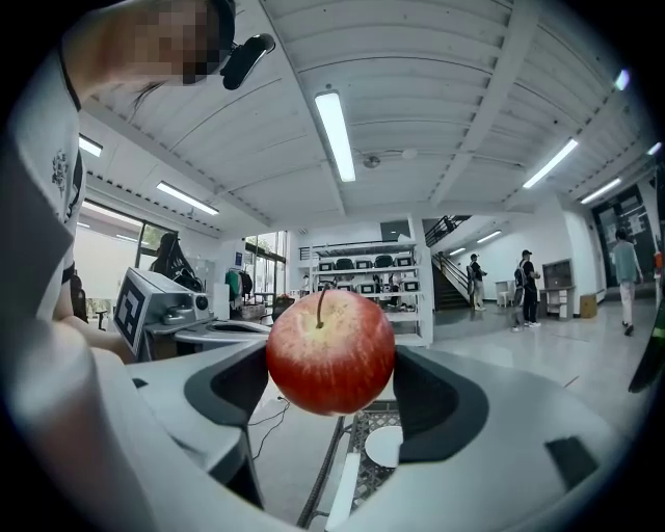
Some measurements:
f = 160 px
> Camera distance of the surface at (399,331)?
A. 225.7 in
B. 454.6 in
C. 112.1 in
C
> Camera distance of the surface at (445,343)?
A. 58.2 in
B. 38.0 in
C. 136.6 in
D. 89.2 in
D
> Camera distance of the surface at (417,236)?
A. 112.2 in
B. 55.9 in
A
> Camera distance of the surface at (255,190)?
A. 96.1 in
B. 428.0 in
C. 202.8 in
A
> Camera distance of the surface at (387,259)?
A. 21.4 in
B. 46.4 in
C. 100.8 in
C
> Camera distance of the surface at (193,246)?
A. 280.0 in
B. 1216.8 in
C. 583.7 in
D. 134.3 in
D
